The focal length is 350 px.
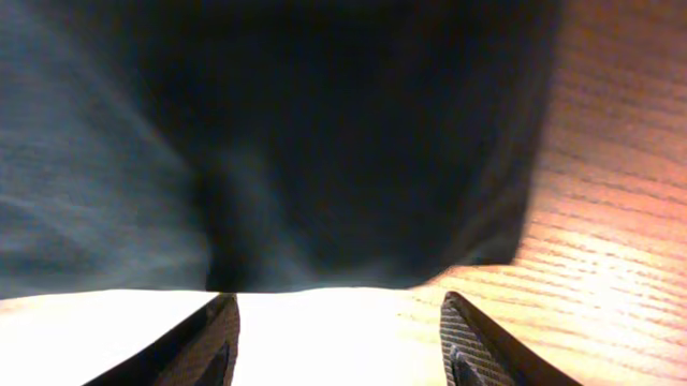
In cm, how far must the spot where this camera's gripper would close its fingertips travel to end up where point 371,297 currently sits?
2.3

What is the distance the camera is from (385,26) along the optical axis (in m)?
0.068

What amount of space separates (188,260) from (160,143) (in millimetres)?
39

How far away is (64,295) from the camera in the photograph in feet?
0.382

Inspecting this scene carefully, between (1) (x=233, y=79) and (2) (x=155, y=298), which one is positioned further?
(2) (x=155, y=298)

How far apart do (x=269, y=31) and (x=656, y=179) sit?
10.1 centimetres

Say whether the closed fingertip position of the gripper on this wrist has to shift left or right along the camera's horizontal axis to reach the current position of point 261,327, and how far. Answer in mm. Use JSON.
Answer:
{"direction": "left", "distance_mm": 28}

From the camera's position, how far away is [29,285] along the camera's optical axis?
11.2cm

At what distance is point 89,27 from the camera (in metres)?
0.069

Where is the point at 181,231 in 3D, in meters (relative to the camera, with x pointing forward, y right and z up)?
(0.099, -0.045, -0.011)

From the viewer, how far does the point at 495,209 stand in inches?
3.69

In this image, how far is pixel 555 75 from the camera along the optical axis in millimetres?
73

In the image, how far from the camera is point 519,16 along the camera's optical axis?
67mm

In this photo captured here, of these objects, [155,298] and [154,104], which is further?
[155,298]

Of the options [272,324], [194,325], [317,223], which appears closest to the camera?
[194,325]

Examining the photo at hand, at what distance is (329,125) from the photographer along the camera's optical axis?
0.267 feet

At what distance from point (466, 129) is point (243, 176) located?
0.056m

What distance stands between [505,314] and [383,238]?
5.6cm

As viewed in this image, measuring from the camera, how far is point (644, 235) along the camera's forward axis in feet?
0.322

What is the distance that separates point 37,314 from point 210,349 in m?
0.093

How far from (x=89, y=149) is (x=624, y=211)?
5.53 inches

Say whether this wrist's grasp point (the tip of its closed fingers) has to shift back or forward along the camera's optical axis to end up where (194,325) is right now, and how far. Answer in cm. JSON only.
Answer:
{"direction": "back", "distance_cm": 2.1}

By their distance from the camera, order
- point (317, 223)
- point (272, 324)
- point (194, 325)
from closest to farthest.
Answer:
point (194, 325) < point (317, 223) < point (272, 324)

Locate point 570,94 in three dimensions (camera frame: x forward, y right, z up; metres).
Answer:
(0.076, 0.050, 0.021)

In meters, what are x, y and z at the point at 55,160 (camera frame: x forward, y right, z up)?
(0.087, -0.072, 0.008)

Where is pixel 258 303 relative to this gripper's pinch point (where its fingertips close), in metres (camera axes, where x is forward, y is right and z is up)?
(0.023, -0.028, -0.003)

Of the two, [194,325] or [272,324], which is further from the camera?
[272,324]
